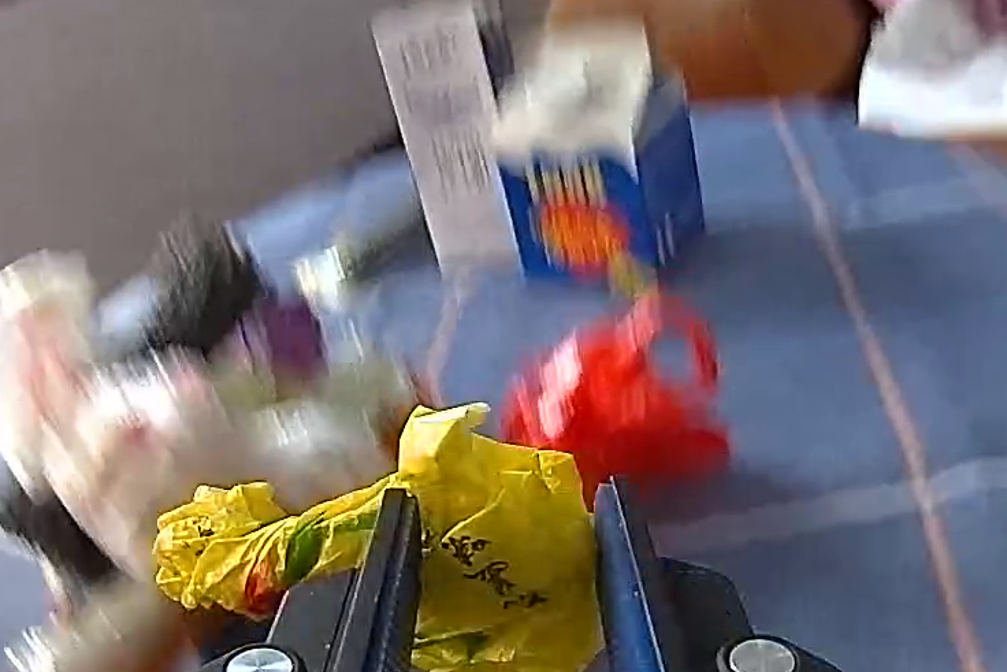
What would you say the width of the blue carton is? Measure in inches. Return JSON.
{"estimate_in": 3.7}
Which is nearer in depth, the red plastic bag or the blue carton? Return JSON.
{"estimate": "red plastic bag"}
